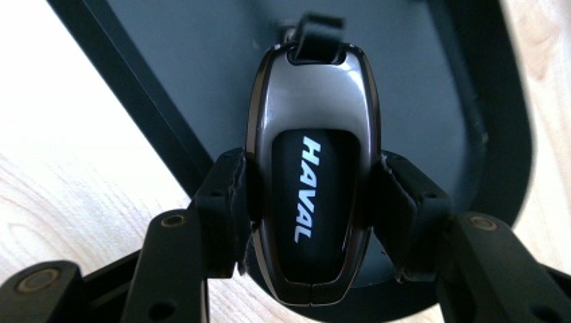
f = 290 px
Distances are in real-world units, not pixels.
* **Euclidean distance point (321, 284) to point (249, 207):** 32 millimetres.
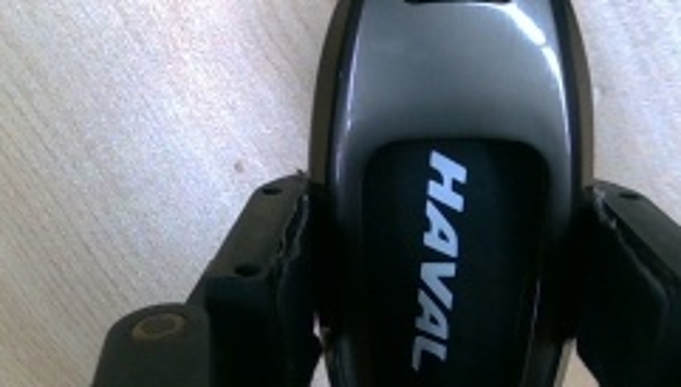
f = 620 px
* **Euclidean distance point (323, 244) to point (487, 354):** 28 millimetres.
